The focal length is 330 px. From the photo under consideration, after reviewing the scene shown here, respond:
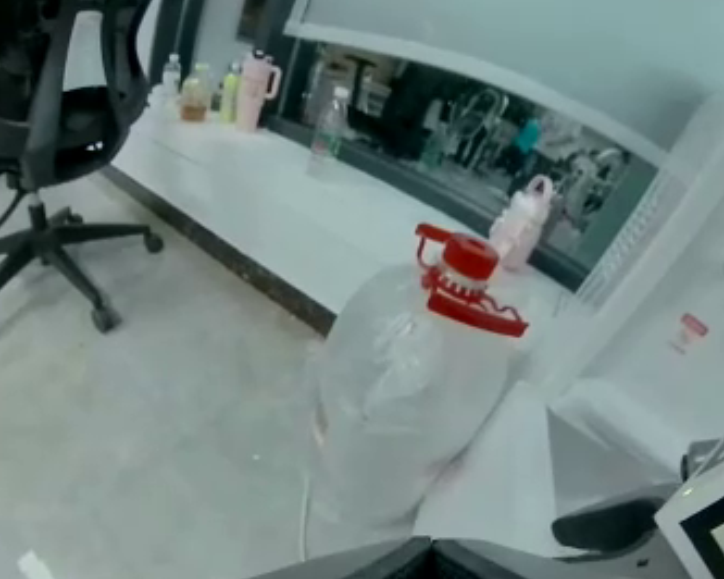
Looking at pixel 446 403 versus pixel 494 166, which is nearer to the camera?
pixel 446 403

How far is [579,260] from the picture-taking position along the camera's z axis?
0.872m

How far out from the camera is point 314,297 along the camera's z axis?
92.3 cm

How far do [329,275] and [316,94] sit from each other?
84.1 centimetres

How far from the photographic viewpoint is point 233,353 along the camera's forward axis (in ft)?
2.682

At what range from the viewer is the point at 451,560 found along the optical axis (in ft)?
0.227

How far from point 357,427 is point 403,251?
1.558 feet

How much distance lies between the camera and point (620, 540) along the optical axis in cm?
13.1

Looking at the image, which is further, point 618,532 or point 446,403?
point 446,403

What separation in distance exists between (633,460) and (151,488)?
2.510ft

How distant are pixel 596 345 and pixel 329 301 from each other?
0.690m

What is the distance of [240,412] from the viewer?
67.7 centimetres

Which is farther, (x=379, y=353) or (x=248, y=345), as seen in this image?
(x=248, y=345)

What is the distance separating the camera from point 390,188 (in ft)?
3.299

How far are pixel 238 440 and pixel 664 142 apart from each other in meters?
1.198

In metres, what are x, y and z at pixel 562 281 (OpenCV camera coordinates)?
(0.529, -0.042, 0.796)

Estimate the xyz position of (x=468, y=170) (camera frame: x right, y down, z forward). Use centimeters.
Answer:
(32.4, -38.8, 102.8)

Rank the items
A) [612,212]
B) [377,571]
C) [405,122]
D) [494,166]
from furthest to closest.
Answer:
[405,122], [494,166], [612,212], [377,571]

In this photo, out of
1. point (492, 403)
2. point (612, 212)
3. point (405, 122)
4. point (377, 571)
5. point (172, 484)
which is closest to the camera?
point (377, 571)

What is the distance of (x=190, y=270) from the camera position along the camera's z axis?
3.521 feet

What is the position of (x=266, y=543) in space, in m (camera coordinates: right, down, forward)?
(-0.183, 0.417, 0.455)

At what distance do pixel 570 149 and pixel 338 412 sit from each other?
93.8 cm

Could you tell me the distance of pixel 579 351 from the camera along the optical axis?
11.96 inches
